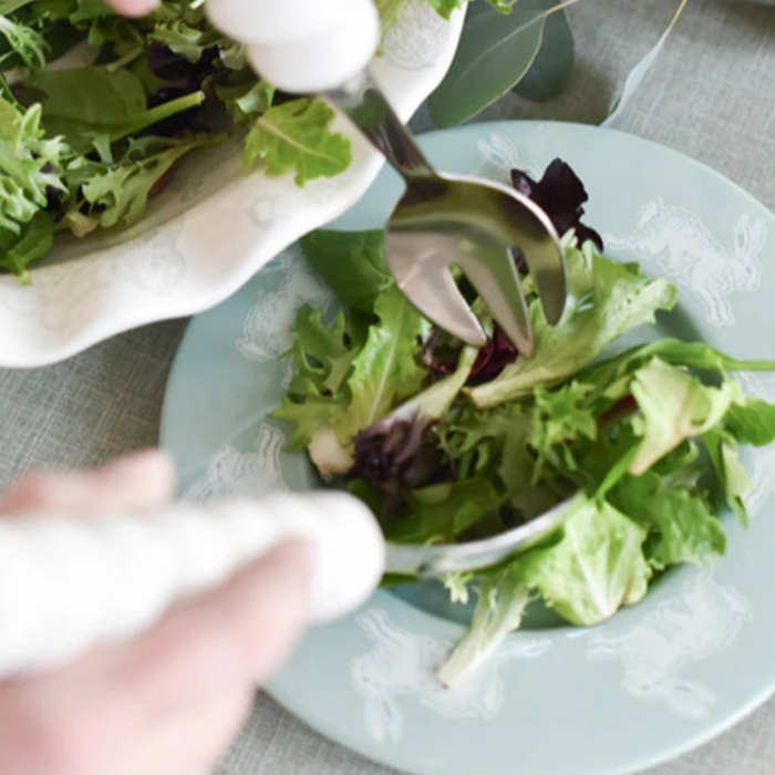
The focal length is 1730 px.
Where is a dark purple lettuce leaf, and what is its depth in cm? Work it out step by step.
Position in the image: (396, 458)
Edges: (348, 476), (433, 444)
Size in the image = sqrt((433 - 348)**2 + (476 - 444)**2) = 91 px
True size ~ 3.6 cm
Distance from the camera = focal length * true size / size in the image = 1730 * 3.6 / 91 = 68.4 cm
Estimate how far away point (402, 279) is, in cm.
69.2
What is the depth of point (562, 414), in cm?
66.3
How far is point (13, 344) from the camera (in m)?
0.660
